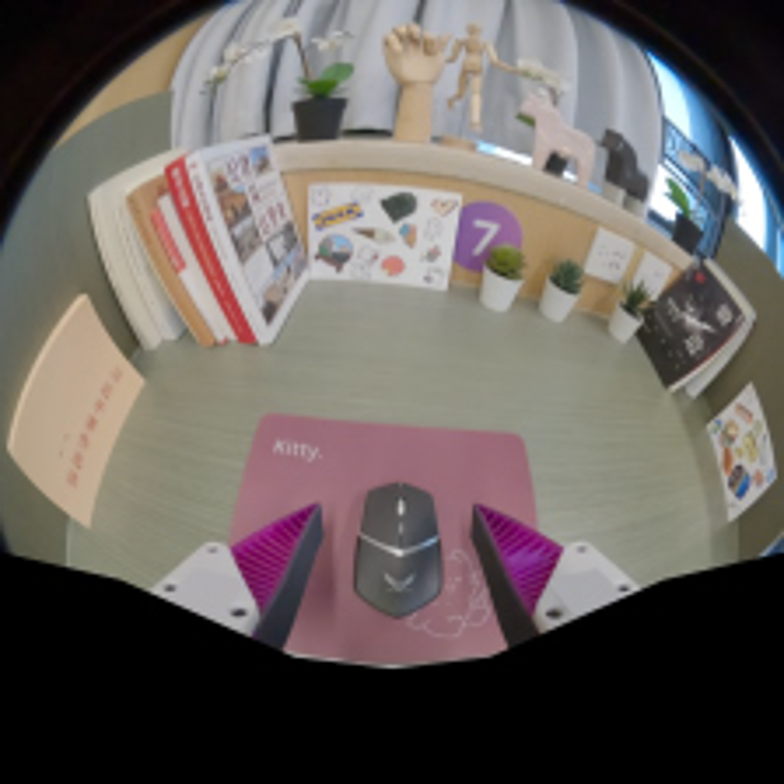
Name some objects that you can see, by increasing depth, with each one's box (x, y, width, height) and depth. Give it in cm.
- black computer mouse: [354, 483, 87, 133], 18.1 cm
- book: [150, 192, 88, 151], 21.4 cm
- book: [168, 136, 140, 207], 25.3 cm
- pink mouse pad: [231, 416, 305, 249], 25.8 cm
- purple round sticker: [455, 203, 67, 70], 38.3 cm
- small potted succulent: [480, 245, 45, 67], 39.0 cm
- small potted succulent: [609, 284, 42, 59], 39.2 cm
- small potted succulent: [539, 259, 45, 63], 39.3 cm
- sticker sheet: [308, 182, 154, 108], 39.9 cm

